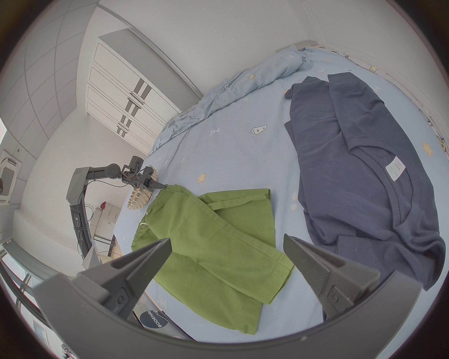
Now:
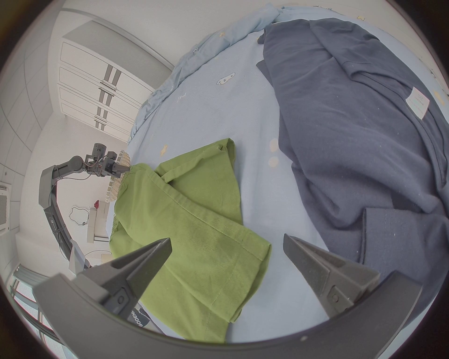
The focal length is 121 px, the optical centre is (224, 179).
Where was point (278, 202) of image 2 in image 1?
[294, 230]
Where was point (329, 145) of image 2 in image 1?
[324, 203]
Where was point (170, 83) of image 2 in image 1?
[201, 112]
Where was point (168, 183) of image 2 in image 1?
[215, 211]
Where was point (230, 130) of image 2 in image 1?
[266, 181]
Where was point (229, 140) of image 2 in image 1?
[268, 190]
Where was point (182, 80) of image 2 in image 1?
[212, 113]
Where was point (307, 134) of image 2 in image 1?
[314, 196]
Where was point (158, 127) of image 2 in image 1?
[191, 153]
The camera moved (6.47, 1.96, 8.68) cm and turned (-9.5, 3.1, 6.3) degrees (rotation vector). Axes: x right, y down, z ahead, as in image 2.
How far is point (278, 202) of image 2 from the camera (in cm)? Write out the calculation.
Same point in image 1: (294, 230)
Lens distortion: too large to triangulate
Depth by eye: about 10.0 cm
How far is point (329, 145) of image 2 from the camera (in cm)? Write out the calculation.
Same point in image 1: (324, 203)
Lens distortion: too large to triangulate
Depth by eye: about 6.9 cm
